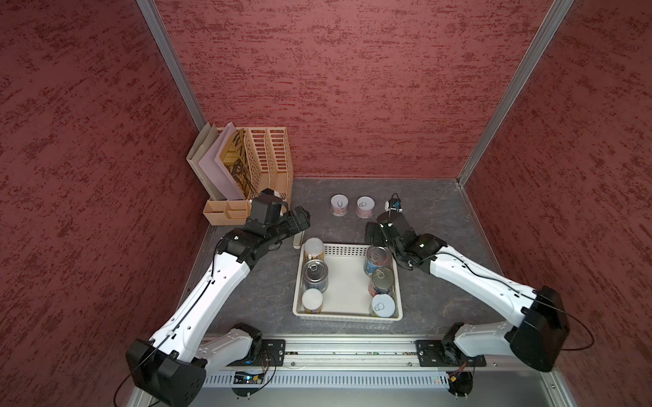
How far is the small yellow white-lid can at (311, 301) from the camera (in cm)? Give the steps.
Edge pixels: (311, 288), (311, 314)
Physical size ~ 7.9 cm
Size in pixels = 314 - 288 = 26 px
Focal length ~ 250 px
Depth = focal length * physical size / size in pixels = 250 * 7.9 / 26 = 76.0 cm
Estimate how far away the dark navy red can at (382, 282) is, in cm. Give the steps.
Edge pixels: (370, 282), (395, 282)
Physical size ~ 8.1 cm
Size in pixels = 395 - 370 = 25 px
Depth = focal length * physical size / size in pixels = 250 * 8.1 / 25 = 81.0 cm
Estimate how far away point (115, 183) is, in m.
0.630
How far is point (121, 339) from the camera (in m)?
0.651
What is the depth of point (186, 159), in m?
0.866
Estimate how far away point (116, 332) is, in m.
0.636
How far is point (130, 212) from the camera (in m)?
0.673
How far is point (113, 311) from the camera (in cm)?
62.6
